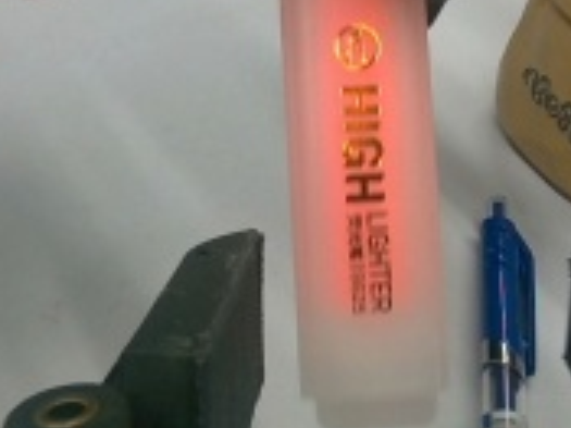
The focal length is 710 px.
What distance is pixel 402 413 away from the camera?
0.120 metres

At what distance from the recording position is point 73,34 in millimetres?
298

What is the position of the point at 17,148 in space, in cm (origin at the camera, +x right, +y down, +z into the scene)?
(-9.1, -2.2, 25.6)

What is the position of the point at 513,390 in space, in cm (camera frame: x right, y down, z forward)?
(5.8, 4.5, 17.4)

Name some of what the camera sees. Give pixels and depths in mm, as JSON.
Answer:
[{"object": "blue pen", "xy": [504, 393], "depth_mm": 173}]

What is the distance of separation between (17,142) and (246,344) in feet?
0.645

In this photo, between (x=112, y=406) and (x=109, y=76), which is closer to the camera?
(x=112, y=406)

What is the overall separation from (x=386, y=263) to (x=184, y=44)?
7.68 inches

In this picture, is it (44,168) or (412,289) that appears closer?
(412,289)

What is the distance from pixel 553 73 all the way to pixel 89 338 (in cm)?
15.1

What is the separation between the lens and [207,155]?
0.812 feet

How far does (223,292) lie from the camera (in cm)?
8.4

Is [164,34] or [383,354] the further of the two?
[164,34]

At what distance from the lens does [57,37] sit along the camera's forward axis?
0.297 metres

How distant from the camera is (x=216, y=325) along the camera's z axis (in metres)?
0.077

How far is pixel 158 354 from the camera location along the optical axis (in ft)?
0.233

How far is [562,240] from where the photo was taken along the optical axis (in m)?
0.213

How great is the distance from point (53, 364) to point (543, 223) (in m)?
0.150
